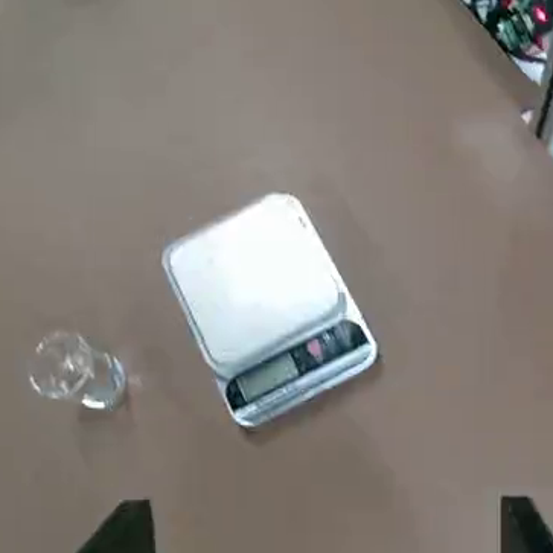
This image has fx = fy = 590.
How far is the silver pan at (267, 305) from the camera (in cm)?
58.7
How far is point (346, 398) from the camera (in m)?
0.552
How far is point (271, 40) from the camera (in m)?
0.722
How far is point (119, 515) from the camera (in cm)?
12.6
